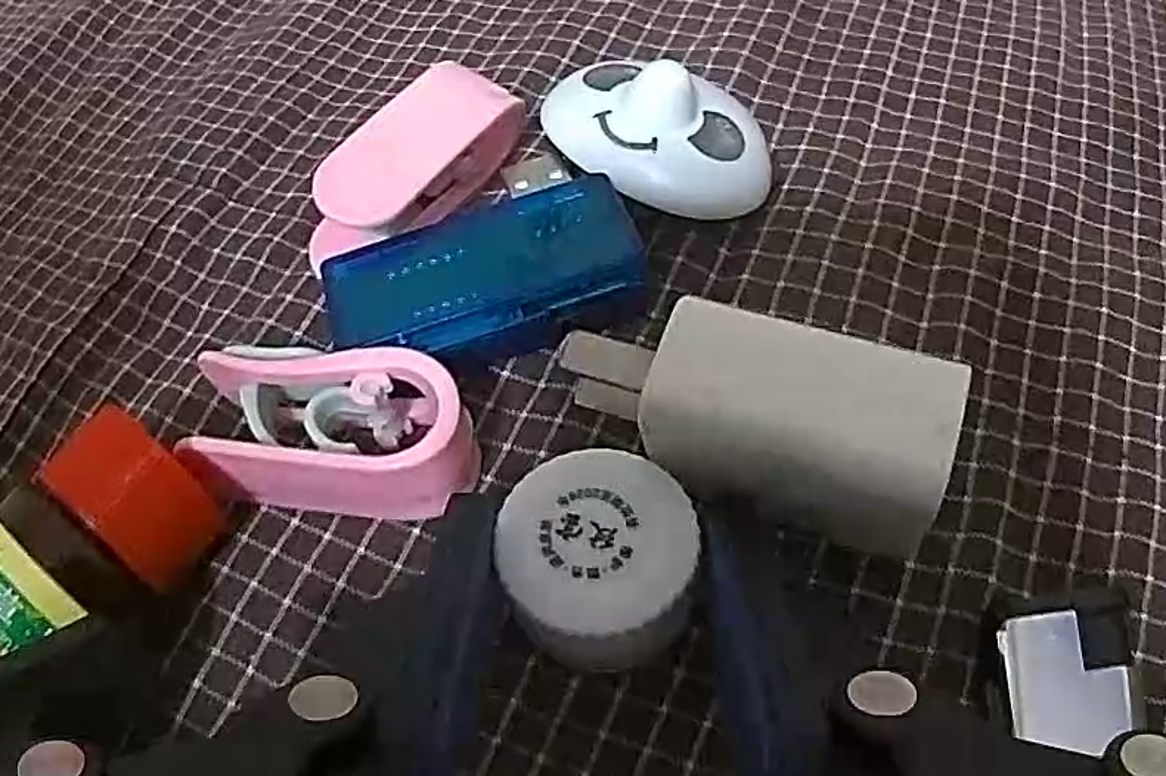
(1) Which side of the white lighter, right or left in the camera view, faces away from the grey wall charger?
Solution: right
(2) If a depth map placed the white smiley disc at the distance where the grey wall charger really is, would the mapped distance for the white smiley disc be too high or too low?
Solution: too low
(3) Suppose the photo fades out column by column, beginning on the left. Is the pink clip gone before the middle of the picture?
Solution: yes
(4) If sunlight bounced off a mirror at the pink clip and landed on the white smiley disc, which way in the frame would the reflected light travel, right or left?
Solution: right
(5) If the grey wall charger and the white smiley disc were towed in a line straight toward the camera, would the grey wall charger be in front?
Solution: yes
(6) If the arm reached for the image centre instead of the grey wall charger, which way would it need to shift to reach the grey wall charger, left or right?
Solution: right
